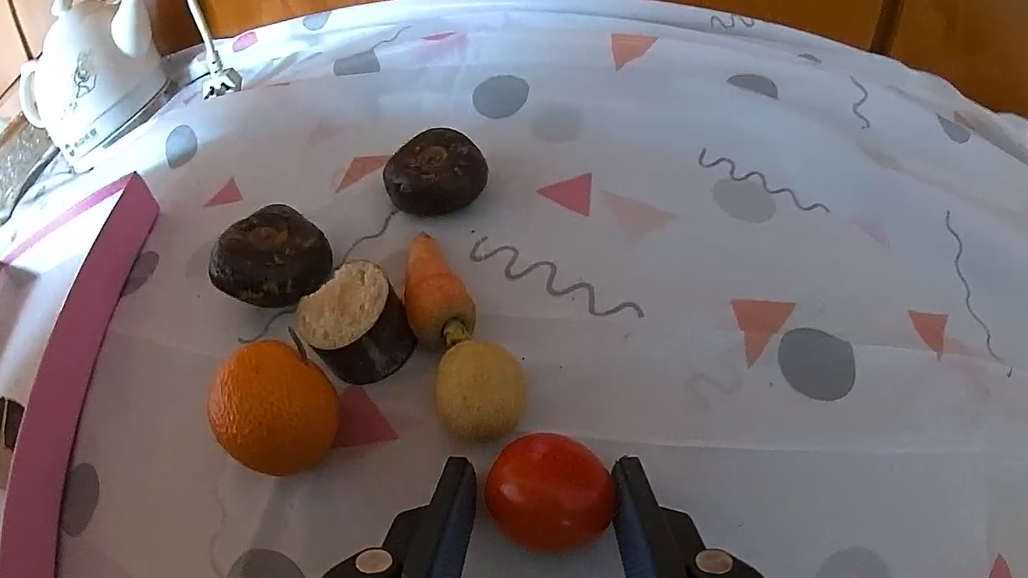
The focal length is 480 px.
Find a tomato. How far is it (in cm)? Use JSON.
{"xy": [550, 491], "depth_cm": 10.4}
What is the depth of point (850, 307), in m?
0.158
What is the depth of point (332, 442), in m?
0.122
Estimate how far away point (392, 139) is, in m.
0.226
